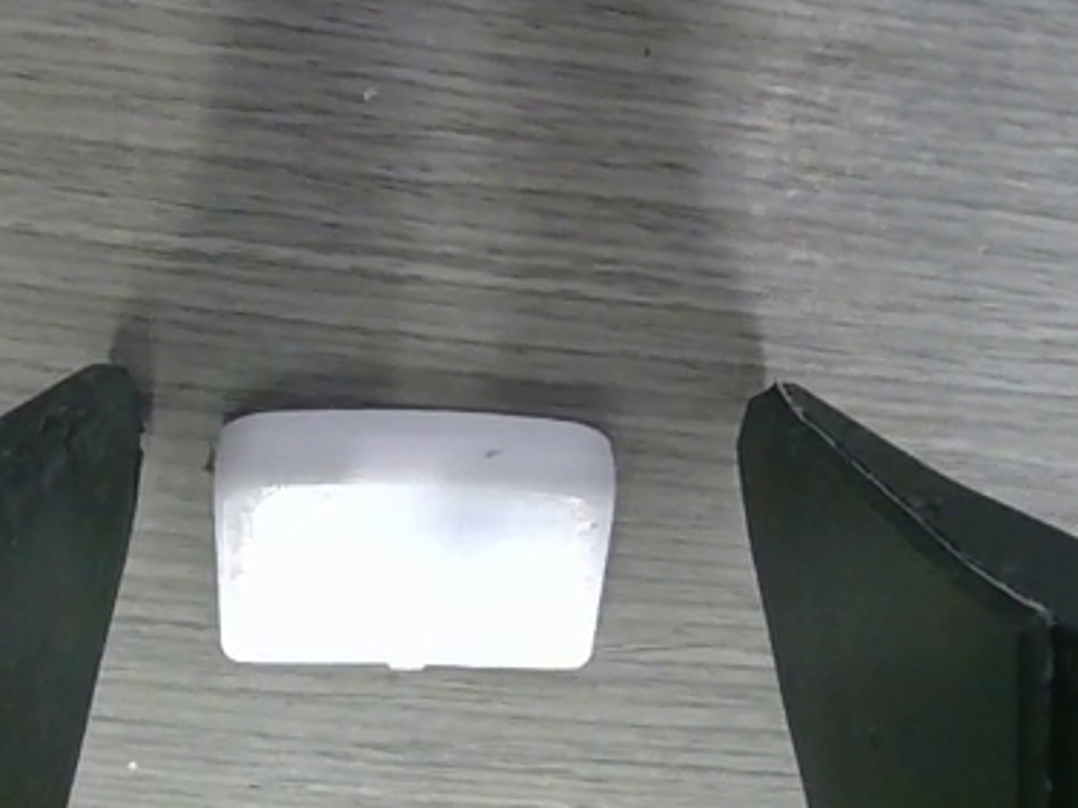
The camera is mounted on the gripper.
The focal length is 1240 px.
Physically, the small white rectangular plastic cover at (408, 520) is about 49mm in length.
